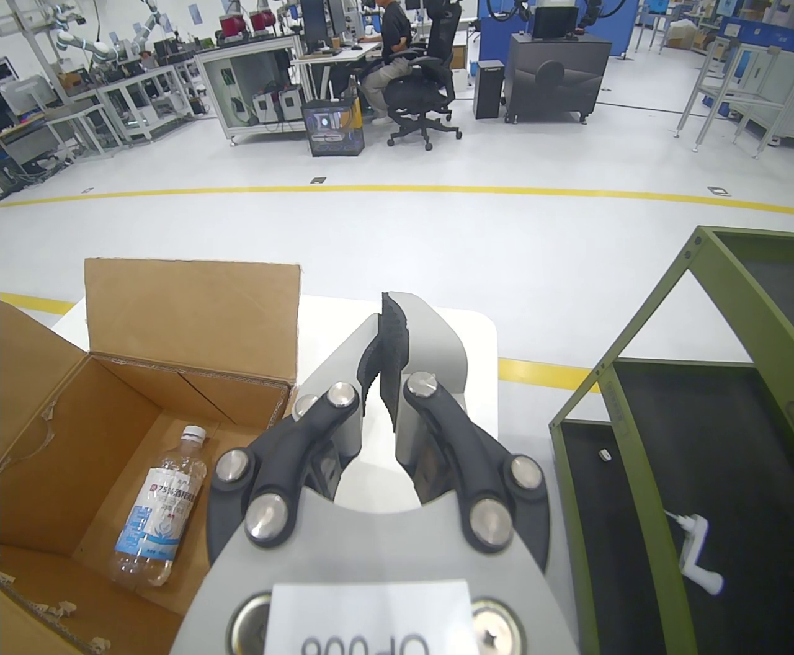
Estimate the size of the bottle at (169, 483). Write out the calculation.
Actual size ≈ 19.7 cm
Endpoints: (132, 587), (191, 425)
Size in the image = √((191 - 132)² + (587 - 425)²) = 172 px
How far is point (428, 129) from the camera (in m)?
2.909
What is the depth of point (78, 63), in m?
3.349
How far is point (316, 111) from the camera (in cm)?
256.6
